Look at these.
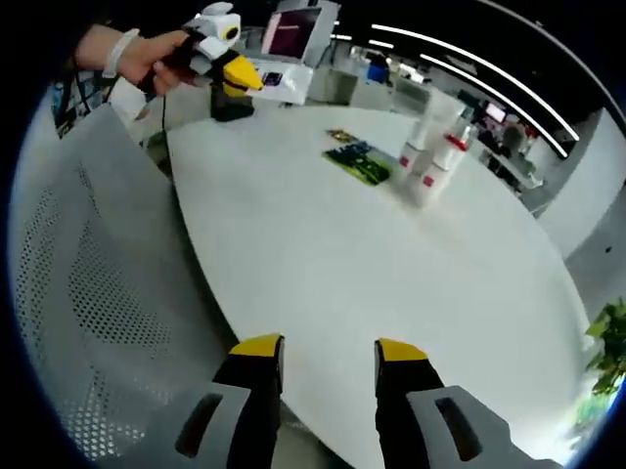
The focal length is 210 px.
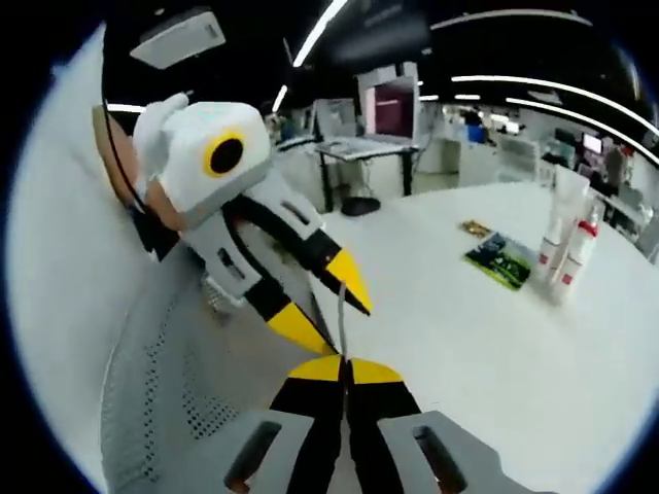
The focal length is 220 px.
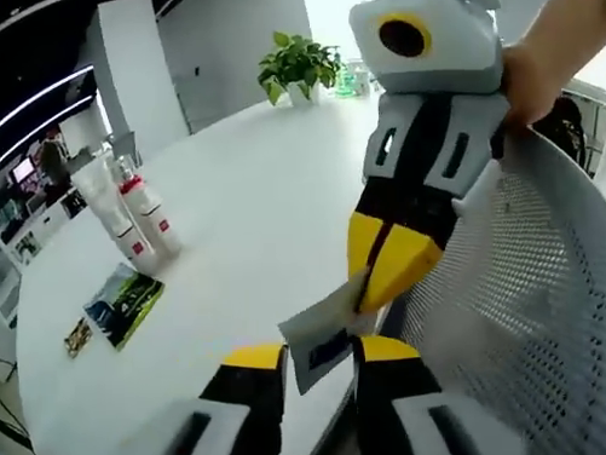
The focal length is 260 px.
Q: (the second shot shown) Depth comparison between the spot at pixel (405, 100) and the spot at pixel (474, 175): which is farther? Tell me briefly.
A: The spot at pixel (474, 175), I'd say.
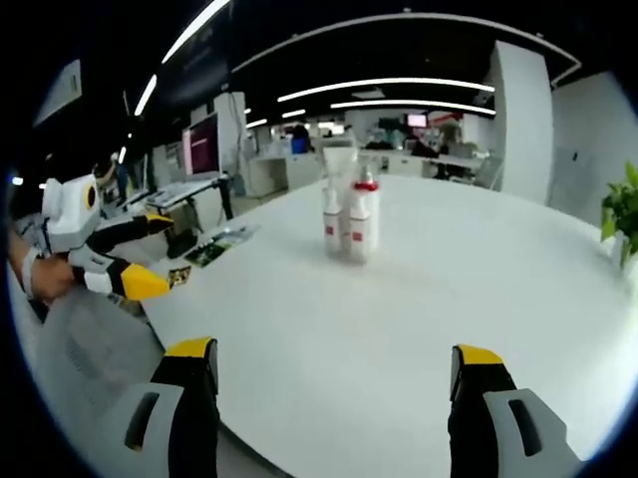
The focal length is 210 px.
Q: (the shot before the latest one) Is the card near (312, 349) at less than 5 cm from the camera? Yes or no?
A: No.
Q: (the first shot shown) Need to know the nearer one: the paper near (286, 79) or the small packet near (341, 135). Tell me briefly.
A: It's the paper.
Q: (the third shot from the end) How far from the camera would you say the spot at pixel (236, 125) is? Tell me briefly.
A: The spot at pixel (236, 125) sits about 8.9 cm away.
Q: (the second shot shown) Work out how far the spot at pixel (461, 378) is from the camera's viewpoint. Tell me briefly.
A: Somewhere near 16.9 cm.
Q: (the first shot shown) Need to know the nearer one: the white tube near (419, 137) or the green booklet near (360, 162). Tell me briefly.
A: the white tube
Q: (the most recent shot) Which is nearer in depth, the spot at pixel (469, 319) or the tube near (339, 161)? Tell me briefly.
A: Closer: the spot at pixel (469, 319)
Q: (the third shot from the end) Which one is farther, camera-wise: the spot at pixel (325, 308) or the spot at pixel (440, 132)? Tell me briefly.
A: The spot at pixel (440, 132) is farther.
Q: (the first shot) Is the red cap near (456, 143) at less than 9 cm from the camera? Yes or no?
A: No.
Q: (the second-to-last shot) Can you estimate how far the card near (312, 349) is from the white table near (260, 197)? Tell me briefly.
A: About 35.6 cm.
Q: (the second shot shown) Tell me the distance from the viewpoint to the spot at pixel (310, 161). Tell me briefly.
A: Approximately 153.5 cm.
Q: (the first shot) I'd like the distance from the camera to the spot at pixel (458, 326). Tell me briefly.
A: 19.1 cm.
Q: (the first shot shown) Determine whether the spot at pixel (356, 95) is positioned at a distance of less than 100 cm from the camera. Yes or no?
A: No.
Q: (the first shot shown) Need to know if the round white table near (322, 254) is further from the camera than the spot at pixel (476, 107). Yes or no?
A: No.
